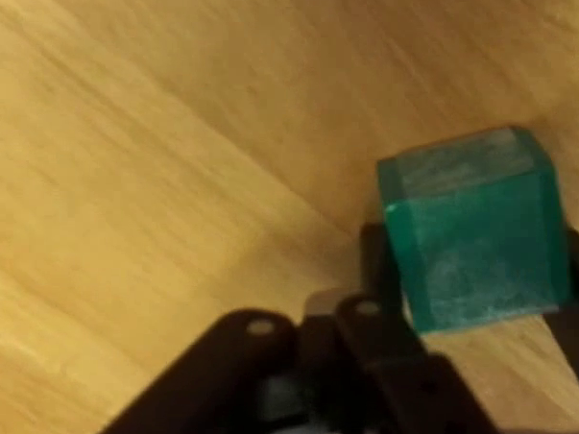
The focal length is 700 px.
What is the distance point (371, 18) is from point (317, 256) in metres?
0.059

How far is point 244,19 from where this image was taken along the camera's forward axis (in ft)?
0.493

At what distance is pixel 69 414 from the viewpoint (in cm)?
20.1

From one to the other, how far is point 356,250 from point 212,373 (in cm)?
7.4

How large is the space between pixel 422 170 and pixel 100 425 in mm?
119

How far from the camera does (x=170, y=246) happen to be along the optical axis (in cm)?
17.6

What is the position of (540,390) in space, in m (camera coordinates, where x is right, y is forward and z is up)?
(0.069, 0.188, -0.048)

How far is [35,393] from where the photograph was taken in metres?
0.198

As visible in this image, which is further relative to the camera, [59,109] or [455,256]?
[59,109]

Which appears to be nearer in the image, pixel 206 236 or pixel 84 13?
pixel 84 13

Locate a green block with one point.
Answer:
(485, 243)

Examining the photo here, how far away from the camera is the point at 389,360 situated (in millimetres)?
102

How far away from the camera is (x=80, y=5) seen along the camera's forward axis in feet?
0.498

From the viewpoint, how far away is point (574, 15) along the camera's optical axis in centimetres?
14.4

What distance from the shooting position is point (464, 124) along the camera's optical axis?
0.514ft

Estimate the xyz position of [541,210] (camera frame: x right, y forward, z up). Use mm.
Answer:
(49, 134, 1)

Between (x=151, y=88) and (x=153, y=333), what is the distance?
2.59 inches

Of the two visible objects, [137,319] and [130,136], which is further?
[137,319]
